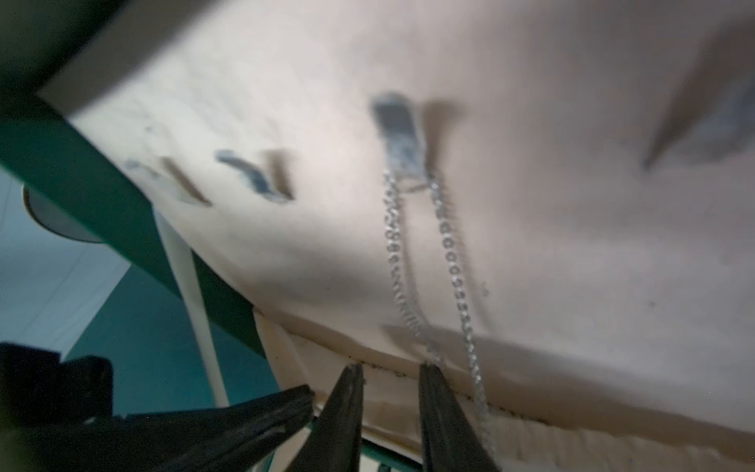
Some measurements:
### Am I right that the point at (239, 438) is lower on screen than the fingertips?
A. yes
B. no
A

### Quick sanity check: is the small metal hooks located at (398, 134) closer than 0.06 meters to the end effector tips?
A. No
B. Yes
A

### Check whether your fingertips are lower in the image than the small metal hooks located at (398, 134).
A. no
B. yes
B

